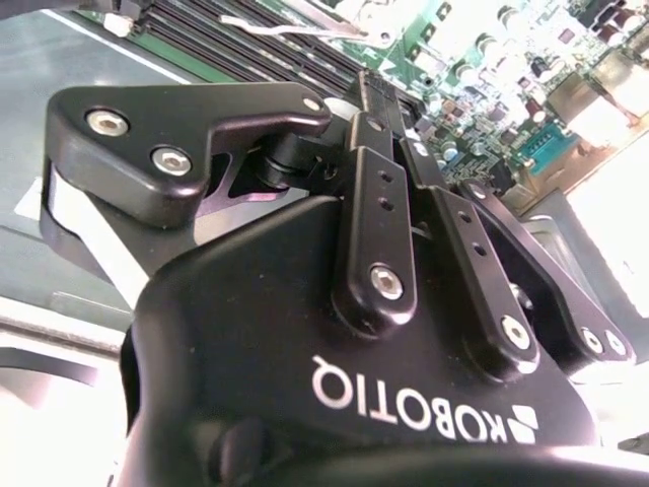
Please tell me the depth of the spot at (357, 82) as seen from the camera.
1. 28.6 centimetres
2. 13.9 centimetres
3. 6.8 centimetres
=> 2
Please tell me the depth of the spot at (638, 261) as seen from the camera.
1. 16.5 centimetres
2. 10.6 centimetres
3. 25.6 centimetres
4. 6.8 centimetres
=> 1
Please tell me the depth of the spot at (149, 120) as seen from the camera.
1. 11.6 centimetres
2. 7.4 centimetres
=> 2
Please tell me the depth of the spot at (217, 135) as seen from the camera.
1. 8.3 centimetres
2. 4.2 centimetres
=> 1
Please tell me the depth of the spot at (448, 326) as seen from the camera.
1. 1.5 centimetres
2. 7.1 centimetres
3. 3.3 centimetres
4. 0.7 centimetres
=> 2
Please tell me the depth of the spot at (138, 283) as seen from the camera.
1. 13.4 centimetres
2. 9.4 centimetres
3. 6.6 centimetres
4. 19.1 centimetres
=> 3
What distance separates the spot at (138, 283) from the spot at (149, 120)?
1. 7.7 centimetres
2. 3.0 centimetres
3. 4.8 centimetres
4. 1.9 centimetres
=> 2
